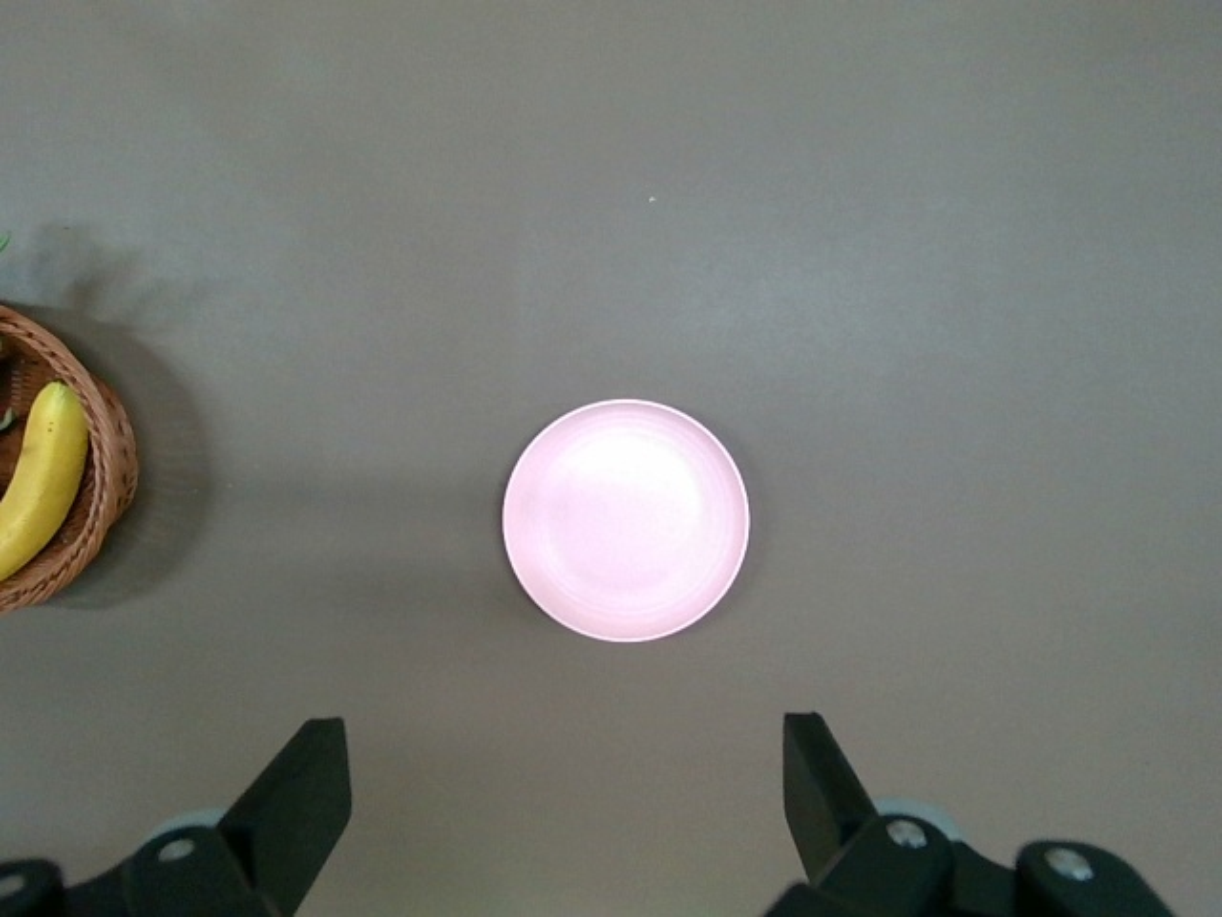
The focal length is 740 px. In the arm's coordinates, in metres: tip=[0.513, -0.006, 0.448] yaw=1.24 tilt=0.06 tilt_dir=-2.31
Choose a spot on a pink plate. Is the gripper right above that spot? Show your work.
Pink plate: pixel (627, 518)
Spot straight below the gripper: (627, 485)
Error right in the image ≈ 0.000 m
Error up in the image ≈ -0.027 m
Image right, in the arm's axes = (cos(yaw), sin(yaw)) = (cos(1.24), sin(1.24)) = (0.325, 0.946)
Image up, in the arm's axes = (-sin(yaw), cos(yaw)) = (-0.946, 0.325)
Move = error right × image right + error up × image up = 0.000 × (0.325, 0.946) + (-0.027) × (-0.946, 0.325) = (0.026, -0.009) m
Goal = tip + move = (0.513, -0.006) + (0.026, -0.009) = (0.539, -0.015) m
Length of the move = √(0.026² + (-0.009)²) = 0.028 m
Lined up (within 0.02 m)? 0.028 ≥ 0.02, so no
